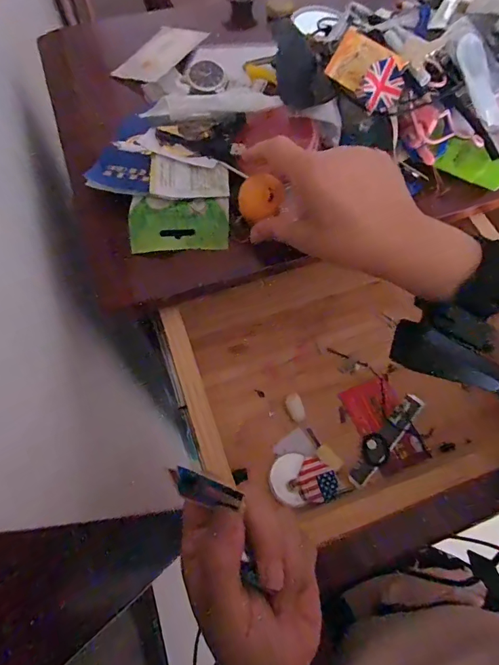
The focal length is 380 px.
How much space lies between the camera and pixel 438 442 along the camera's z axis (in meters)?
0.374

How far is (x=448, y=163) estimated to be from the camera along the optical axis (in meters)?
0.358

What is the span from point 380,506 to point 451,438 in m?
0.099

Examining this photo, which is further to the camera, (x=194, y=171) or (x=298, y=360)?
(x=298, y=360)

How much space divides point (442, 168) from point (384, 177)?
139mm

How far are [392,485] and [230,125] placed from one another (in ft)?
1.178

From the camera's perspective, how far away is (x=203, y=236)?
317mm

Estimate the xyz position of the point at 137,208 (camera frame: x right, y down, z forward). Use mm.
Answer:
(-93, -102, 313)

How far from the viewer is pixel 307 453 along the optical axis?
1.190 feet

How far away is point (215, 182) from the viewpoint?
316 mm

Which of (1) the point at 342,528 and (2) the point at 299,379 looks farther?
(2) the point at 299,379

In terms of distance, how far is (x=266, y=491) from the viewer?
34.5 centimetres

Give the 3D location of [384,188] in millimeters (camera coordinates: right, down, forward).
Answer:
(95, -101, 266)

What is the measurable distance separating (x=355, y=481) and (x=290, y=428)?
7.6 cm

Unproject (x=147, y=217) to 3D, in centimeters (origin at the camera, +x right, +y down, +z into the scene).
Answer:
(-8.4, -9.5, 31.2)

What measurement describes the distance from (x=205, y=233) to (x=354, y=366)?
8.29 inches

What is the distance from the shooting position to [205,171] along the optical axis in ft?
1.045

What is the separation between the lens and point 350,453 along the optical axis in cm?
36.8

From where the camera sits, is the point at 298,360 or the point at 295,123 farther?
the point at 298,360

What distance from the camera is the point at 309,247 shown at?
0.968 feet
